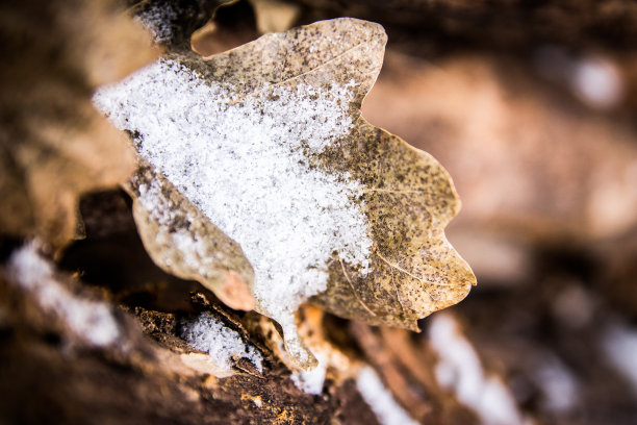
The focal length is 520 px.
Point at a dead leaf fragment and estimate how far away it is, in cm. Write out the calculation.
Pixel: (302, 175)
Edges: (168, 56), (452, 303)
Size in pixels = √((452 − 168)² + (303 − 56)²) = 376 px
True size ≈ 5.5 cm
Depth = focal length × true size ÷ size in pixels = 520 × 5.5 ÷ 376 = 7.6 cm
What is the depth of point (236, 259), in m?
0.075
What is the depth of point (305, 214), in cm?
7.7
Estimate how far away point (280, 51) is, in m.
0.075
